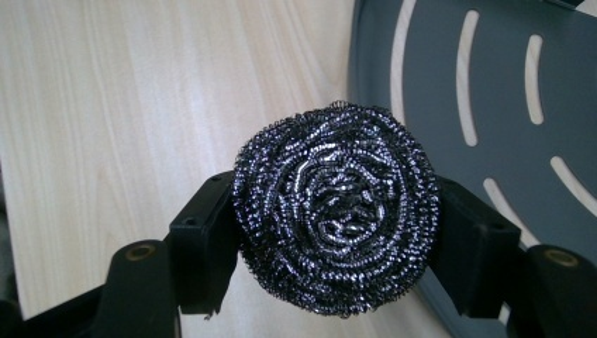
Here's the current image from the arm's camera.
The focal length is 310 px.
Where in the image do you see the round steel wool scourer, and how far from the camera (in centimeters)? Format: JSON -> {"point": [337, 209], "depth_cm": 6}
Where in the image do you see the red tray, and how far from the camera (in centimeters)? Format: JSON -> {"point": null, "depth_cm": null}
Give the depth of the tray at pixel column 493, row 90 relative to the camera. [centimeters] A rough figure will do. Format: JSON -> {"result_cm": 19}
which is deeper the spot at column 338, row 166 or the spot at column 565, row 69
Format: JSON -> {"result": "spot at column 565, row 69"}
